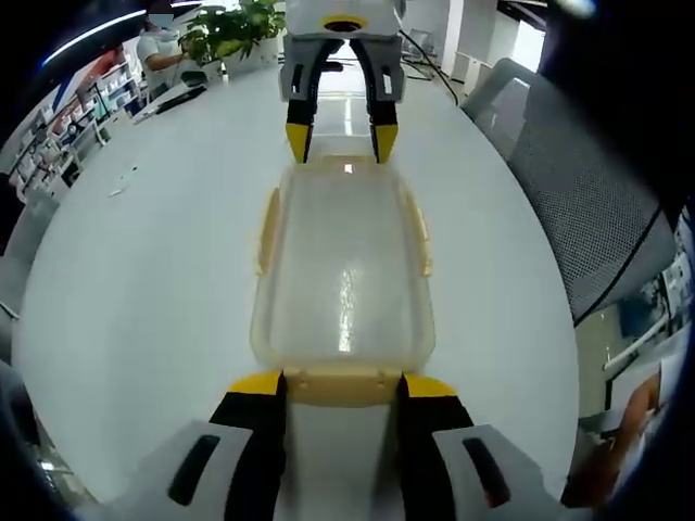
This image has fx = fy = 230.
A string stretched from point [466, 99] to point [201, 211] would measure 19.5 inches.
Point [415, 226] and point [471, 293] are 2.6 inches apart.
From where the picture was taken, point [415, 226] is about 6.4 inches away.
